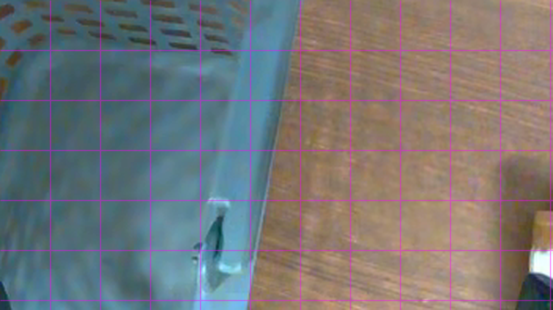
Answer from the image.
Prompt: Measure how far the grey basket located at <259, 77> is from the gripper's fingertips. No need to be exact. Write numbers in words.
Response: Seventy-two millimetres.

